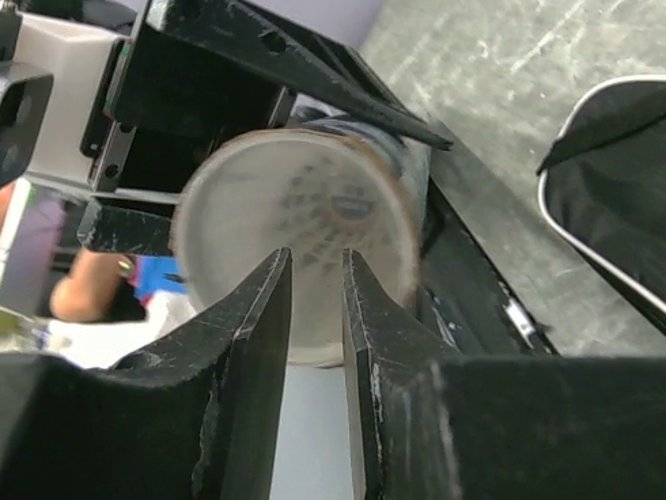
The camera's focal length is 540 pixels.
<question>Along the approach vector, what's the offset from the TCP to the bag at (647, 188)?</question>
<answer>Roughly 9.9 cm ahead of the tips.</answer>
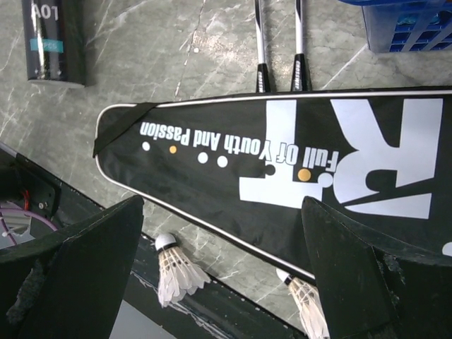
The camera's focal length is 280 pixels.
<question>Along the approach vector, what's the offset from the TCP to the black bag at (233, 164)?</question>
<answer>Roughly 10.6 cm ahead of the tips.</answer>
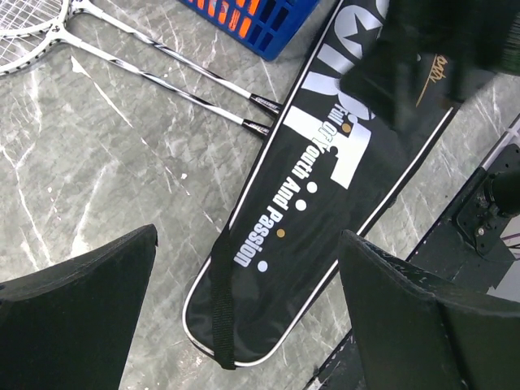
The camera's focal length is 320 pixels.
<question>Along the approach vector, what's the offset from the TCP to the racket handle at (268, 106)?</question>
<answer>Roughly 24.0 cm ahead of the tips.</answer>
